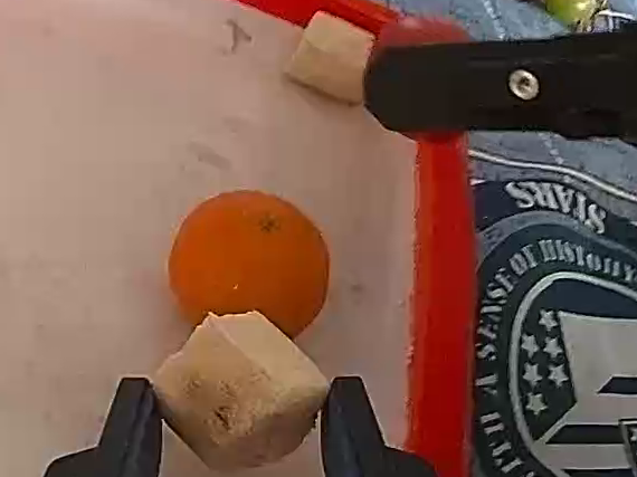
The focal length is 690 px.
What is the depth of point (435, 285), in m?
0.165
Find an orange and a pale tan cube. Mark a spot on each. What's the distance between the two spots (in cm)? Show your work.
Orange: at (249, 260), depth: about 14.2 cm
Pale tan cube: at (241, 404), depth: about 10.5 cm
Difference in the image plane: about 2.1 cm
Depth difference = 14.2 - 10.5 = 3.7 cm
Distance = sqrt(difference in the image plane^2 + depth difference^2) = sqrt(2.1^2 + 3.7^2) = 4.3 cm
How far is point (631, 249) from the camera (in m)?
0.222
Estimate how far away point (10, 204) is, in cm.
16.7
